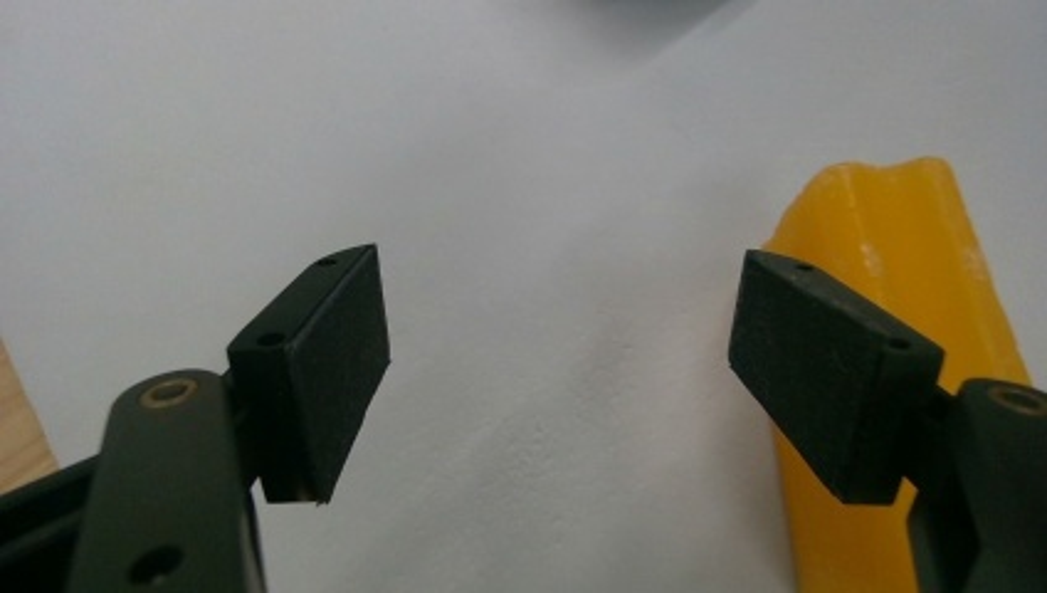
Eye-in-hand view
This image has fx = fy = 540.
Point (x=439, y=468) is 0.0 cm above the table.
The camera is 18.0 cm above the table.
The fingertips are 7.4 cm off the table.
